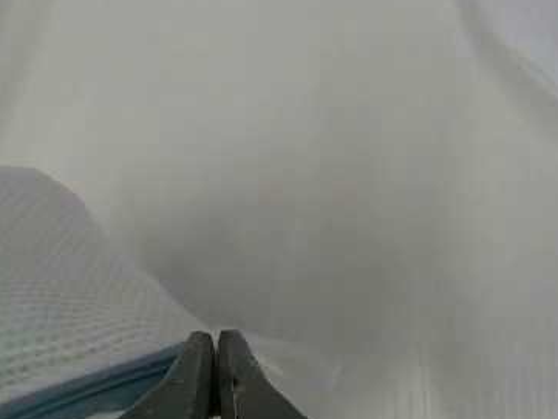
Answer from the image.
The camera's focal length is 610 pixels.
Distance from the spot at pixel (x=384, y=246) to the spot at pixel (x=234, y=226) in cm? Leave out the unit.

8

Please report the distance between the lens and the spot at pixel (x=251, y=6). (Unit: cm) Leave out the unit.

35

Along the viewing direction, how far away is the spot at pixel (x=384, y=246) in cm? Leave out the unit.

28

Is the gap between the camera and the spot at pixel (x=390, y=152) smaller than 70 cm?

yes

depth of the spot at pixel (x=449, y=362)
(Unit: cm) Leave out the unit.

26

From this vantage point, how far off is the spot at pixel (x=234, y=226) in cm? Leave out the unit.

32

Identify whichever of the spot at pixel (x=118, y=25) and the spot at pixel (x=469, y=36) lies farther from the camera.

spot at pixel (x=118, y=25)

